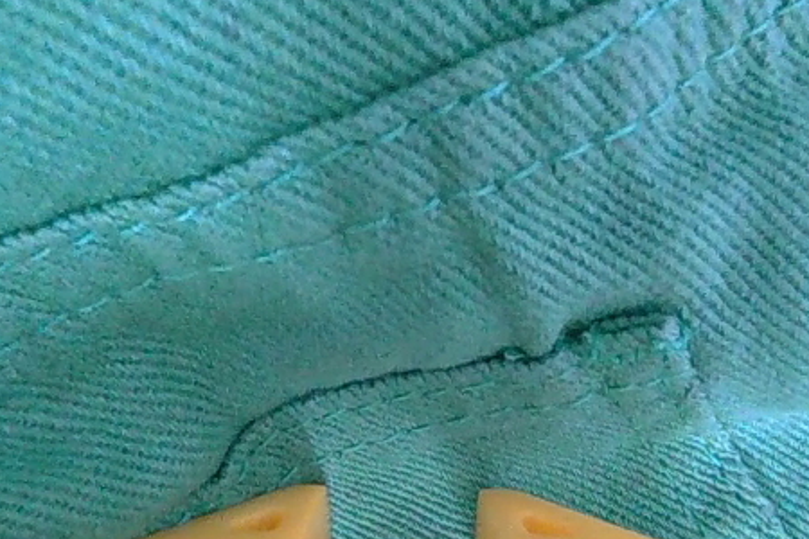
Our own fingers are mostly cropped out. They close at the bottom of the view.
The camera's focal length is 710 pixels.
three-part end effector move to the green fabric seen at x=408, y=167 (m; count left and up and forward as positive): 0.000, 0.053, -0.012
